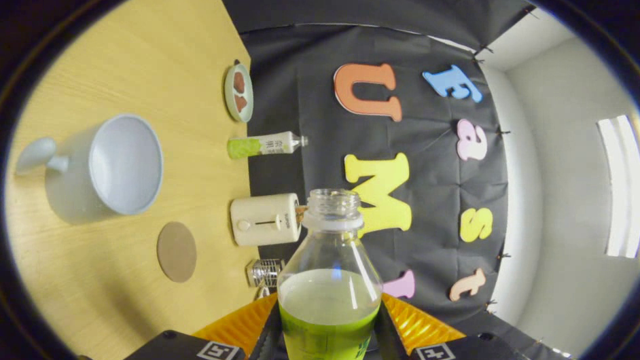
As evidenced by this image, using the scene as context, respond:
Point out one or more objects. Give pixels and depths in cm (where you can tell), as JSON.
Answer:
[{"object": "white cup", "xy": [109, 166]}, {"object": "wooden table", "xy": [115, 295]}, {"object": "white booth wall", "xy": [571, 227]}, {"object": "round brown coaster", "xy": [176, 252], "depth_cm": 28.7}, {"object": "small plate", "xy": [239, 92], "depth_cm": 60.1}, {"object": "small clear glass", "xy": [266, 273]}]

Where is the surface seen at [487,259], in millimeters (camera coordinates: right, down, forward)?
(963, 488, 898)

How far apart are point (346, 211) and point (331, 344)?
0.281 feet

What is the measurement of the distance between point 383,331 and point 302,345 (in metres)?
0.049

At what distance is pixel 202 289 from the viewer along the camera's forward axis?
12.78 inches

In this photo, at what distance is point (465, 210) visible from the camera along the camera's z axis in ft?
2.919

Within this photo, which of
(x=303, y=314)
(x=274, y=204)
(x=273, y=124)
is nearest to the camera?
(x=303, y=314)

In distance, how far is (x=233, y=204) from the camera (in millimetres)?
490

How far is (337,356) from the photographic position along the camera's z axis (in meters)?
0.086

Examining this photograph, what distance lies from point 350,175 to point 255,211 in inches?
17.62

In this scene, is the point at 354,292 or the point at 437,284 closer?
the point at 354,292

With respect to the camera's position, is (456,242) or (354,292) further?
(456,242)

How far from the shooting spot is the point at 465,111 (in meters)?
0.916

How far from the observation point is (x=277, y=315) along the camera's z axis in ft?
0.348

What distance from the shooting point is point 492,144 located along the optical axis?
0.936 meters

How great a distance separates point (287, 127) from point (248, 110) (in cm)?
17.6

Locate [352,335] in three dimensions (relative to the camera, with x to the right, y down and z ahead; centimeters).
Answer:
(1.7, 9.5, 8.7)

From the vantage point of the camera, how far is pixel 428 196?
2.859ft
